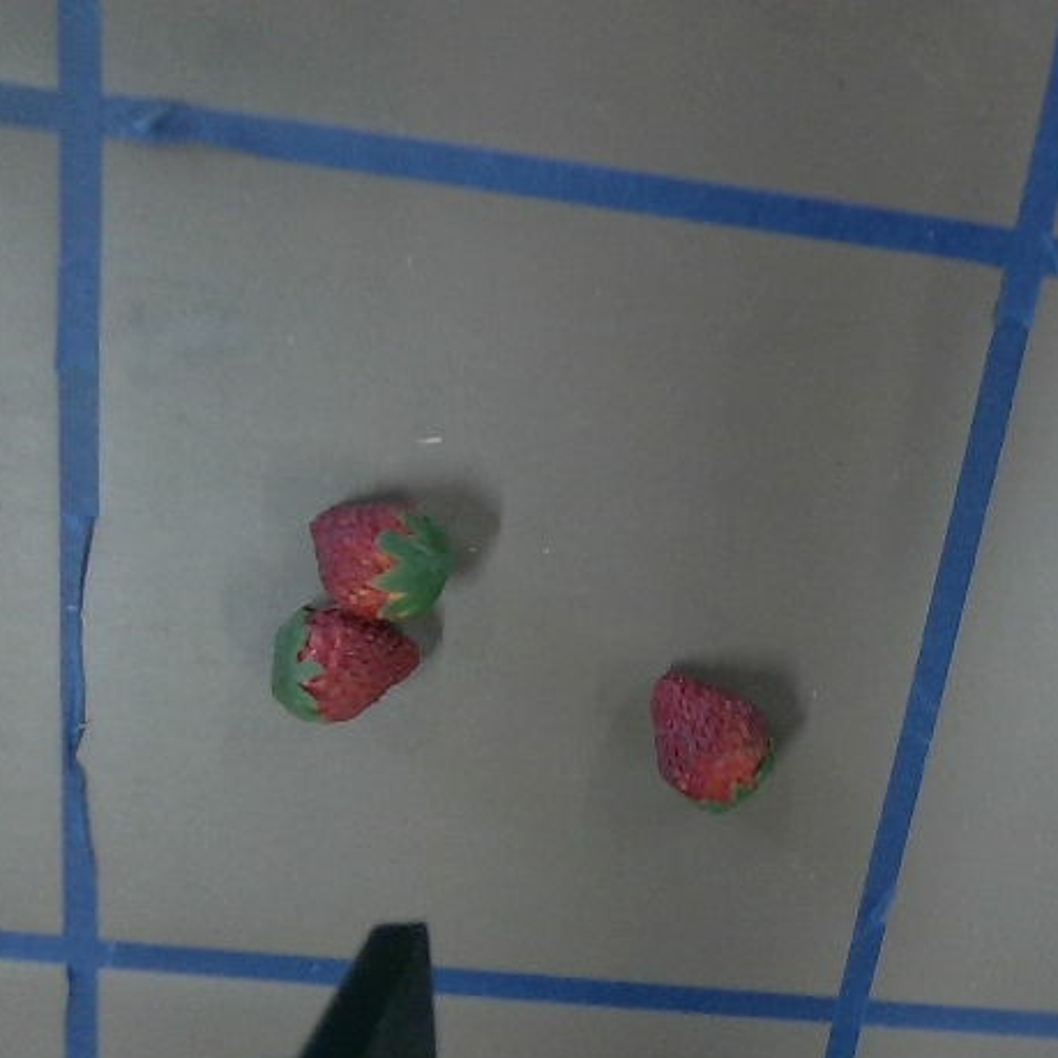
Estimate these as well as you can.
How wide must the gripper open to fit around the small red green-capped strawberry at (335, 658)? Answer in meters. About 0.038 m
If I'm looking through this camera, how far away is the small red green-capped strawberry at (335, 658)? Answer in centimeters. About 27.1 cm
